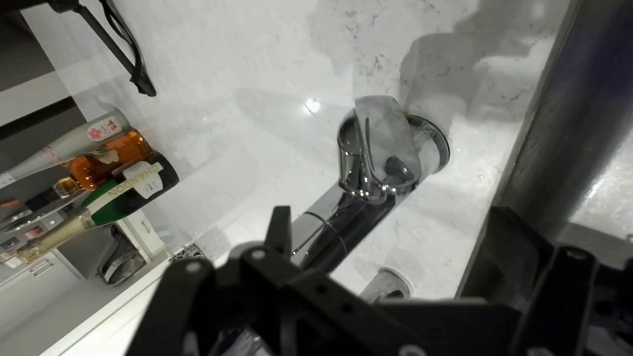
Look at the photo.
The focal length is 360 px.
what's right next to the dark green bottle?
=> a bottle of amber liquid
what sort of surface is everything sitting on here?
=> it's a pale, shiny kitchen counter with faint grey marble-like veins.
distance camera the tap lever at (x=384, y=144)
=> ~188 millimeters.
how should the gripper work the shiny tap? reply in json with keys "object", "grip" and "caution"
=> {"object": "chrome tap", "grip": "push or lightly pinch the handle near its free end", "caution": "move it slowly and don't force it, the metal is smooth and water may come out"}
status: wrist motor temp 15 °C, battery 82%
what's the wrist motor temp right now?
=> 15 °C
